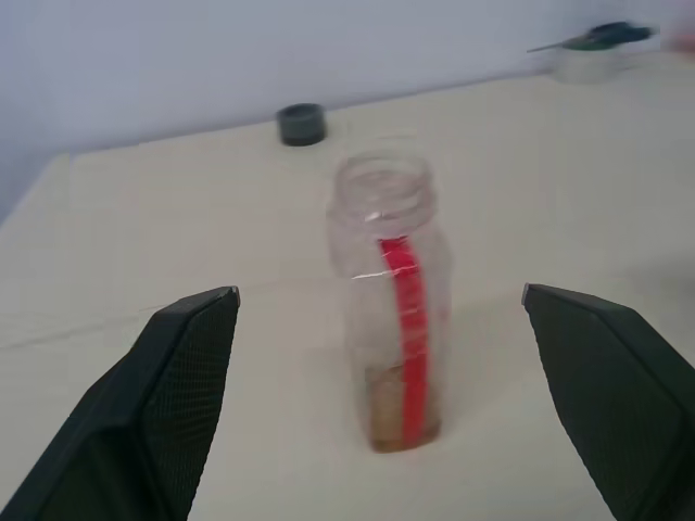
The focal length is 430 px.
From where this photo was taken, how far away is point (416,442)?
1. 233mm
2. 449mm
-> 1. 233mm
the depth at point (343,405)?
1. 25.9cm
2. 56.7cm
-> 1. 25.9cm
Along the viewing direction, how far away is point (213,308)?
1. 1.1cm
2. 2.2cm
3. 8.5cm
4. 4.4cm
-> 3. 8.5cm
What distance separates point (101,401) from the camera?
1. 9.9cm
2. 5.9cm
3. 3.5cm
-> 2. 5.9cm
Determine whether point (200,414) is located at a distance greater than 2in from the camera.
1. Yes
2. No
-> 1. Yes
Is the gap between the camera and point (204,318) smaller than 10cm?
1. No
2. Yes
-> 2. Yes
